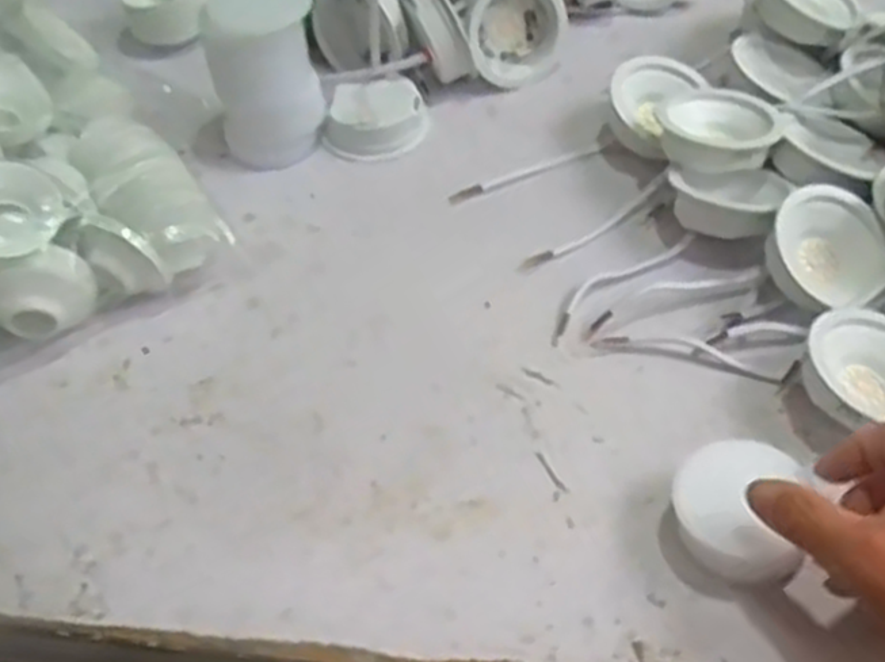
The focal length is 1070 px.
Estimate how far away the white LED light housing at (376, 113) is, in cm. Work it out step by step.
Opposite edges: (325, 120), (430, 120)
Actual span ≈ 6.8 cm
Span in the image = 430 − 325 = 105 px
Depth = focal length × actual span ÷ span in the image = 1070 × 6.8 ÷ 105 = 69.3 cm
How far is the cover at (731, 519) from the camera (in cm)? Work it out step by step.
Opposite edges: (737, 440), (737, 582)
Actual span ≈ 6.3 cm
Span in the image = 582 − 440 = 142 px
Depth = focal length × actual span ÷ span in the image = 1070 × 6.3 ÷ 142 = 47.5 cm
